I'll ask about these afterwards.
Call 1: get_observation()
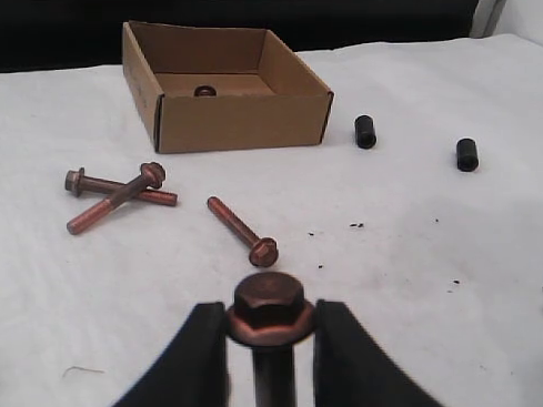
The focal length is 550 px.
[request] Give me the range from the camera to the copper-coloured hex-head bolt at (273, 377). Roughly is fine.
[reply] 11 cm
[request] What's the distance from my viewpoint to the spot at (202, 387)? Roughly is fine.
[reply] 8 cm
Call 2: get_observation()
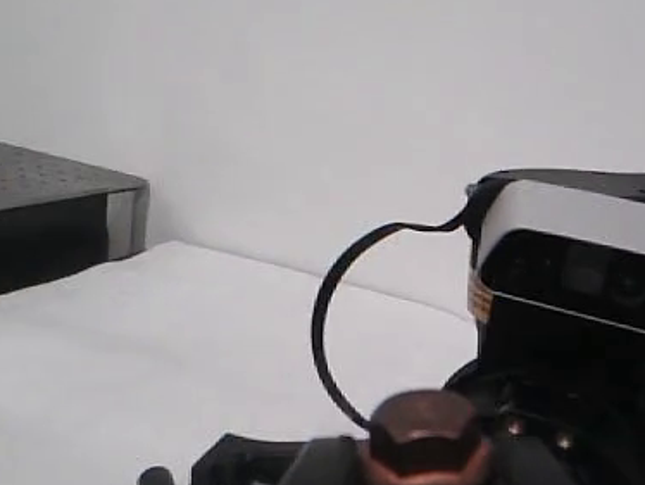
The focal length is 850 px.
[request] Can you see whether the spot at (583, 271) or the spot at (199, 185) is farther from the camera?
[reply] The spot at (199, 185)
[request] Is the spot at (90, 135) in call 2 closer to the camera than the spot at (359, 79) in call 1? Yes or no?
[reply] No
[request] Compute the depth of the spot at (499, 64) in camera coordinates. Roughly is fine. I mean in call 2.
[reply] 76 cm
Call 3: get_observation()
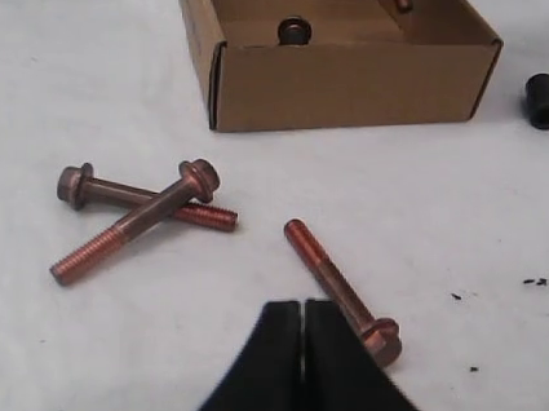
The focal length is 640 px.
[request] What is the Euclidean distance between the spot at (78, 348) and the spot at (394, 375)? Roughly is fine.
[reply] 11 cm
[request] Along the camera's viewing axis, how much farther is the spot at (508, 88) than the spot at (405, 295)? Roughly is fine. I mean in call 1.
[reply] 33 cm
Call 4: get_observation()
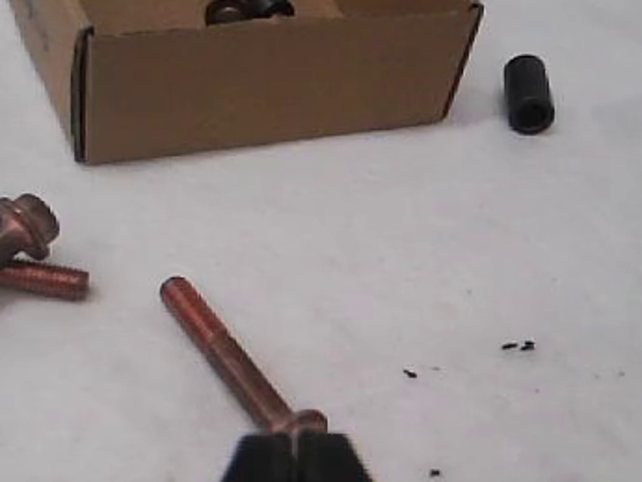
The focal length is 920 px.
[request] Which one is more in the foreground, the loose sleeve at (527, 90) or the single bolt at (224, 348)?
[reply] The single bolt
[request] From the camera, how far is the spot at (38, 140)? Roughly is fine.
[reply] 31 cm
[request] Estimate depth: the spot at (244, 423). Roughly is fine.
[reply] 24 cm
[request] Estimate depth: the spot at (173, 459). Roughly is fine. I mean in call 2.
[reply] 48 cm
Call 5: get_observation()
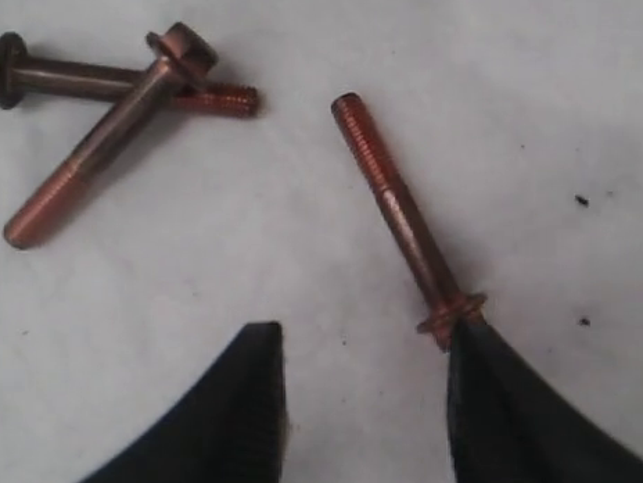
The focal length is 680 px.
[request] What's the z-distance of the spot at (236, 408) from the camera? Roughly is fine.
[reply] 9 cm
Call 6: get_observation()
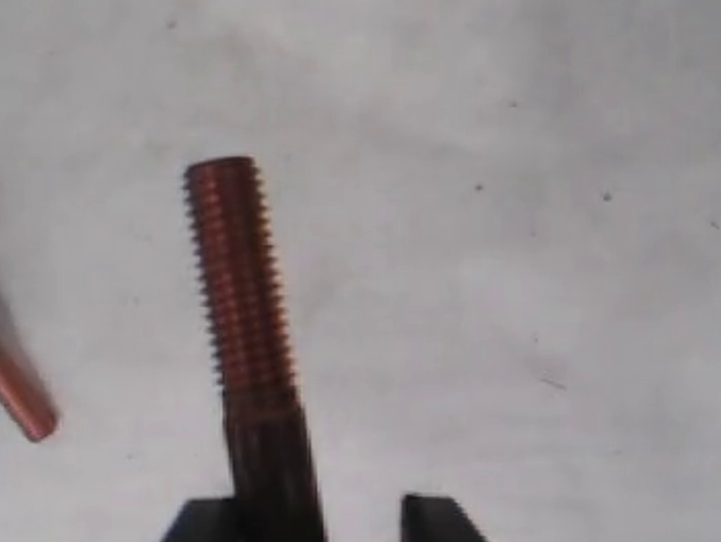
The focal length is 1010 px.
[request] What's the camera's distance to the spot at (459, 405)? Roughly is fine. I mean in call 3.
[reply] 22 cm
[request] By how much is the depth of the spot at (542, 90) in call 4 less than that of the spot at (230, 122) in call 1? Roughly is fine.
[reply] 6 cm
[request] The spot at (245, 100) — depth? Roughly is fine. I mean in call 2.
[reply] 87 cm
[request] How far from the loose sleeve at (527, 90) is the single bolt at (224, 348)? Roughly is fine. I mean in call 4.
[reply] 19 cm
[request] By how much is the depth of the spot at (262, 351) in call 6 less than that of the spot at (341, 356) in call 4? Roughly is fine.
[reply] 15 cm
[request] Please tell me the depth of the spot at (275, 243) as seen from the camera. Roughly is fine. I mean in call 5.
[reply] 20 cm
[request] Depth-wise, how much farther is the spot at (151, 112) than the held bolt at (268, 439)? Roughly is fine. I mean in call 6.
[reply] 15 cm
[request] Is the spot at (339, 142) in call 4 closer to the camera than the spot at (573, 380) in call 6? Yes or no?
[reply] No
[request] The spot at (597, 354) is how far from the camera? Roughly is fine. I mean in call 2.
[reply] 21 cm
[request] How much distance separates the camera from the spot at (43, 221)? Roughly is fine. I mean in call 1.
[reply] 34 cm
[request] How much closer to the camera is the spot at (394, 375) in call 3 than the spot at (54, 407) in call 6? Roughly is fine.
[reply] 6 cm
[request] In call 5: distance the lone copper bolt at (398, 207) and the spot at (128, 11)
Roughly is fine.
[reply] 10 cm
